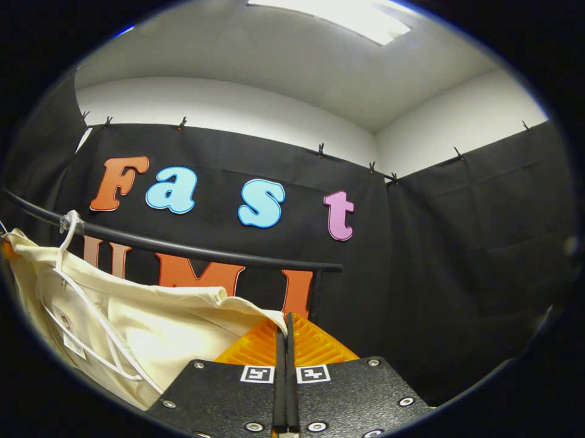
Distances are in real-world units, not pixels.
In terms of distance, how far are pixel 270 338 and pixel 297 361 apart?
1.21 inches

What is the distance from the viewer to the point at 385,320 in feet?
2.906

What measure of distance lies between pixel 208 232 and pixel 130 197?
0.437 m

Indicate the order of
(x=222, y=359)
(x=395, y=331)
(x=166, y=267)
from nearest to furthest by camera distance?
(x=222, y=359) < (x=166, y=267) < (x=395, y=331)

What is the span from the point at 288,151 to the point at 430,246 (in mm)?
999

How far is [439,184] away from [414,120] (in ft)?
4.164

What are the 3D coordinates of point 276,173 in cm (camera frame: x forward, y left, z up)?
(96.0, 7.7, 26.5)

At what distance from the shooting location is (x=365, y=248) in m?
0.992

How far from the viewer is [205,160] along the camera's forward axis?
85.7cm

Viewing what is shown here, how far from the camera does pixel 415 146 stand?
151.8 centimetres

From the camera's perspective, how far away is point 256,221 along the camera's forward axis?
2.744 ft

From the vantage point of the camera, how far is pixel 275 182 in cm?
93.5

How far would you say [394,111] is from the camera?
1691mm

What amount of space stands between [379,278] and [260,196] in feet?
2.651

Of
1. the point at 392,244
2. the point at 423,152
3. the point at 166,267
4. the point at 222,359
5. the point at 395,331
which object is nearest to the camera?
the point at 222,359

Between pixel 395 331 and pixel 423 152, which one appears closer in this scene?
pixel 395 331

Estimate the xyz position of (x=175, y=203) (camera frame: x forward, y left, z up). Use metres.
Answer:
(0.762, 0.527, 0.083)

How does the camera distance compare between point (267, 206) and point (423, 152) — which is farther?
point (423, 152)

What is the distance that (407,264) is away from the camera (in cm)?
94.0

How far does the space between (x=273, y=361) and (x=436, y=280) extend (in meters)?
1.063

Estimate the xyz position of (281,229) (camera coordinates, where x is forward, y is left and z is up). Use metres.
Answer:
(0.864, 0.050, -0.054)

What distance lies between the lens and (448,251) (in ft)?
2.513

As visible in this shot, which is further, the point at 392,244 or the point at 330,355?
the point at 392,244
